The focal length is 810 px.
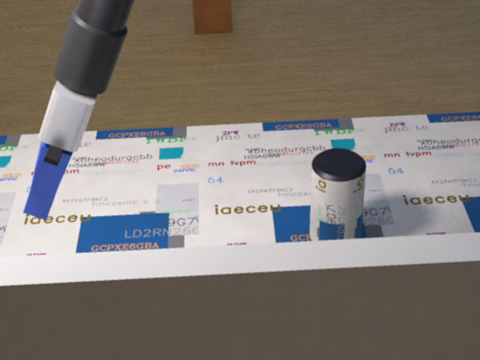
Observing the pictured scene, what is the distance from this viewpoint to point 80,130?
27.68 inches

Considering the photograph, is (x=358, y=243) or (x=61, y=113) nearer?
(x=358, y=243)

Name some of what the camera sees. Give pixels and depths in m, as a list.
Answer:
- can (337, 195): 0.970 m

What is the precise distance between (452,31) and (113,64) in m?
2.34

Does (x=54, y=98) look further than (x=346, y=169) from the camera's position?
No

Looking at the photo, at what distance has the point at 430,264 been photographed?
0.39 metres

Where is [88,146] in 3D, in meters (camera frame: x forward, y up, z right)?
(1.238, 0.051, -0.233)

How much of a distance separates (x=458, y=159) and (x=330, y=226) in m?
0.29

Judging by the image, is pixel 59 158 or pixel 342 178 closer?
pixel 59 158

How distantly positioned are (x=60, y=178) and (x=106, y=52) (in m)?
0.13

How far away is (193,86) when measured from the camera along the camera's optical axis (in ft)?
8.52

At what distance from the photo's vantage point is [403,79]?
2.59 metres

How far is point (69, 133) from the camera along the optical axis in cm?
70.4

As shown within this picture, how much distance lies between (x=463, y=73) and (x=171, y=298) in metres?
2.38

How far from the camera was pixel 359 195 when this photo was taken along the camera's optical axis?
984 millimetres

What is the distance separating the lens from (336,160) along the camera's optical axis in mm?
984

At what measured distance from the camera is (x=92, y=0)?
25.71 inches

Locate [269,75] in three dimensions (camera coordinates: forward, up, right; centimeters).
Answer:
(263.7, 34.1, 9.7)
